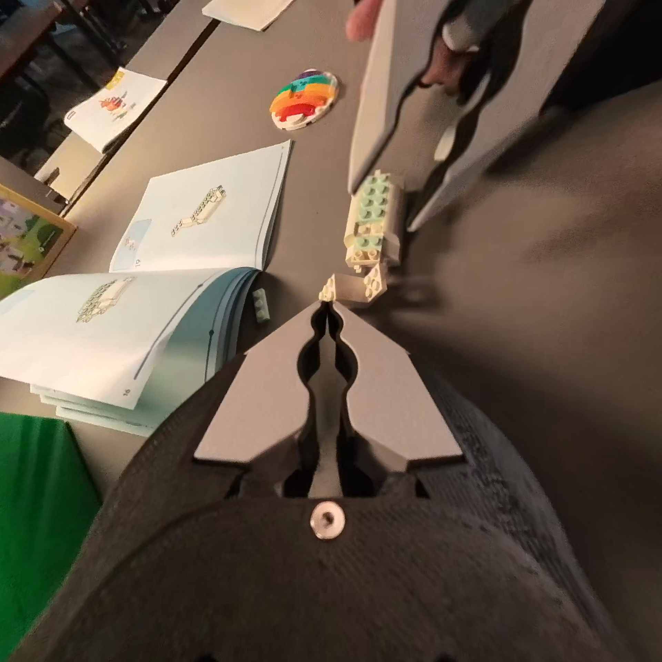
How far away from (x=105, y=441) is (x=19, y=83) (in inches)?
121.13

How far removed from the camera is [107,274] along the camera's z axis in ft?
0.671

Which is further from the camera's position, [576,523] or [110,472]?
[110,472]

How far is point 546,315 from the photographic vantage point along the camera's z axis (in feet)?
0.428

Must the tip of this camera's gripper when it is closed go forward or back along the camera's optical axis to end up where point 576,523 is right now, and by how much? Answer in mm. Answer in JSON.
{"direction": "back", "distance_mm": 48}

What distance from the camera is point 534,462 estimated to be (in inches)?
4.51

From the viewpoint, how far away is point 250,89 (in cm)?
28.9

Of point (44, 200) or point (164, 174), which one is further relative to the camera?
point (44, 200)

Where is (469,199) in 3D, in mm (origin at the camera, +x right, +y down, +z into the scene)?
(81, -77, 163)

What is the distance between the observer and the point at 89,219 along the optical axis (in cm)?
31.8

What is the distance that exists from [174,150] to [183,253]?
15.6 cm

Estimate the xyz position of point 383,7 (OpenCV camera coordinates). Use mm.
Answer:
(19, -117, 101)

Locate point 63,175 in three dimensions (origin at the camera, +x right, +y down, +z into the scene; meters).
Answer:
(-0.372, -0.216, 0.386)

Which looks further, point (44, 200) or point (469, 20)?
point (44, 200)

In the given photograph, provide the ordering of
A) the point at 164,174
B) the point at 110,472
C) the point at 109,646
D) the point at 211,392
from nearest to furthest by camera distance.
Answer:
the point at 109,646, the point at 211,392, the point at 110,472, the point at 164,174

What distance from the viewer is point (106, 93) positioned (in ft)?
1.393

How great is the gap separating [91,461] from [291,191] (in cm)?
24.6

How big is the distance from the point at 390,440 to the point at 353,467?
3.17 inches

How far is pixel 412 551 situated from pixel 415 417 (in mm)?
32

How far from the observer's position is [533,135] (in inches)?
6.38

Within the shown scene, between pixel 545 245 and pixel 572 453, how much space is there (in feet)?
0.320

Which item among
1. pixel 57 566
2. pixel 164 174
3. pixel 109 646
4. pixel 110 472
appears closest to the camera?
pixel 109 646

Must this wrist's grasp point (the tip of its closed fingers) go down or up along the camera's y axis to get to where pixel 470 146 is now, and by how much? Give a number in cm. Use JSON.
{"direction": "up", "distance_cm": 6.1}

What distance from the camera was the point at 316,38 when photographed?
0.276 meters

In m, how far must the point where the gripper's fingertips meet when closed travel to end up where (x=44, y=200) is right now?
0.486

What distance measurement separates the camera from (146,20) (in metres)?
2.877

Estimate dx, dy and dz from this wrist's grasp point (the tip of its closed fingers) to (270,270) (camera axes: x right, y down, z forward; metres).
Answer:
(-0.043, -0.028, 0.047)
